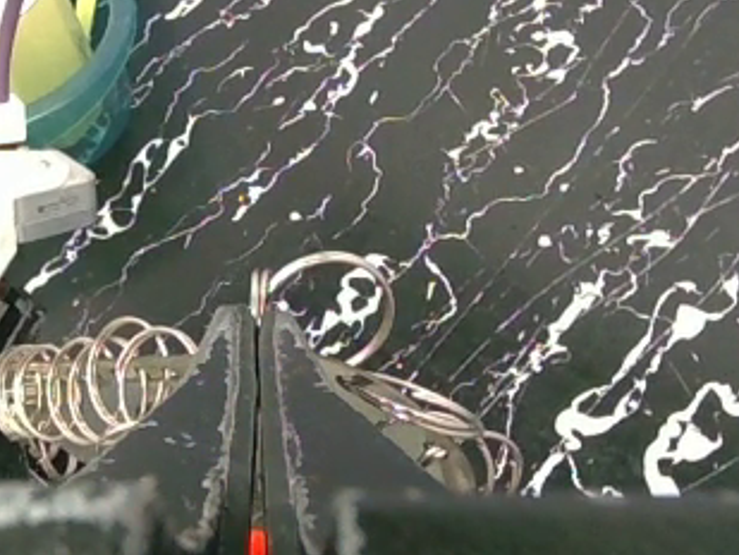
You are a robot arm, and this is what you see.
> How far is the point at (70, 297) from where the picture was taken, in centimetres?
52.0 centimetres from the camera.
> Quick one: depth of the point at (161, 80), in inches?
About 23.6 inches.
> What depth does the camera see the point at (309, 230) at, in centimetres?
The depth is 52.3 centimetres.
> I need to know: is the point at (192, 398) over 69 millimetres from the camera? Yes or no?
Yes
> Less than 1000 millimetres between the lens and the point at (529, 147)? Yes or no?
Yes
